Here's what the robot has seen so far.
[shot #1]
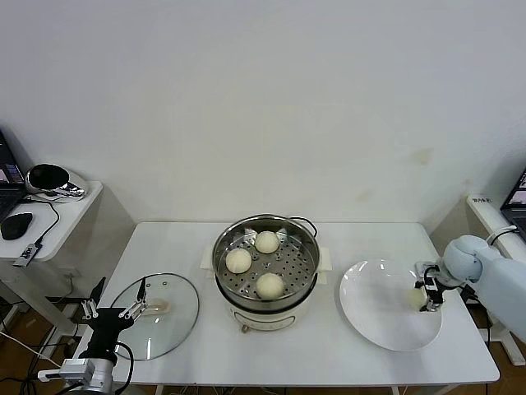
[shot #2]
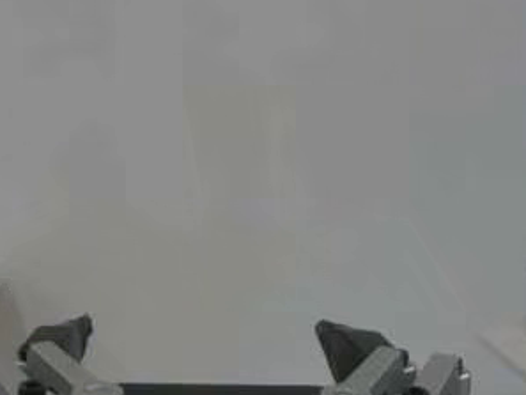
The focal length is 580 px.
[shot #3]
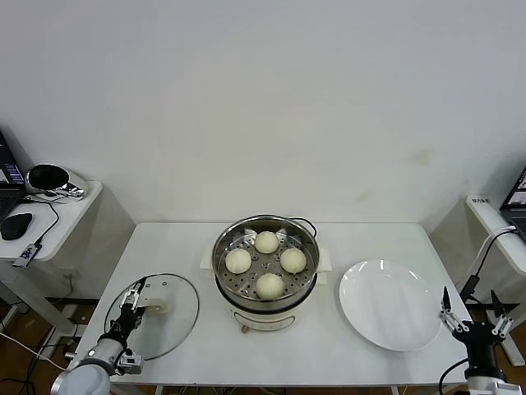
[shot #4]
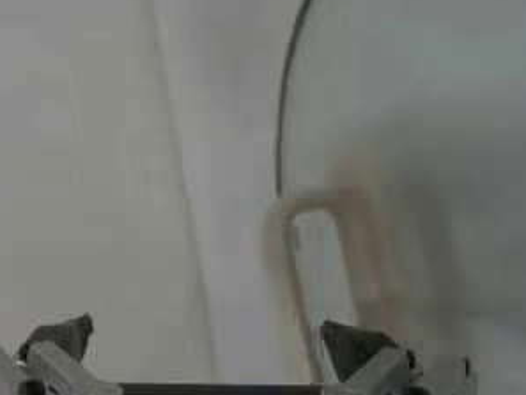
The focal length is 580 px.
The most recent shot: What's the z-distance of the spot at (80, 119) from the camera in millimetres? 568
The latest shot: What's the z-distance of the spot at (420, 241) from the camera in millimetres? 266
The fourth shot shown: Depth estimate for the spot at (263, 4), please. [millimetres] 352
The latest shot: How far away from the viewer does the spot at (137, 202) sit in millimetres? 589
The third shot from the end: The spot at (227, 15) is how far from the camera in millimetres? 652
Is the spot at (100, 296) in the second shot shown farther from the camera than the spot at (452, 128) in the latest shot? Yes.
